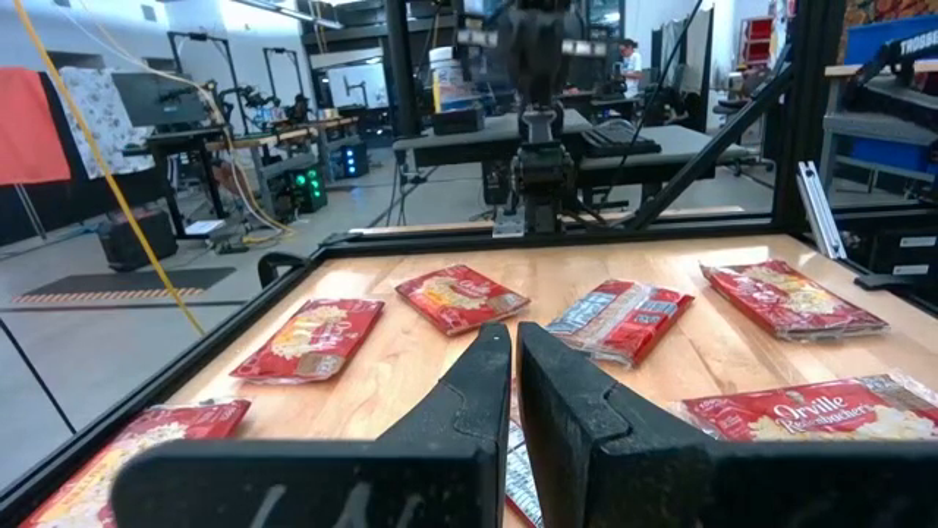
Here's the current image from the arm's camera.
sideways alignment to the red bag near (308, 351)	Left by 17.4 cm.
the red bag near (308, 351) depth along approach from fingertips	31.6 cm.
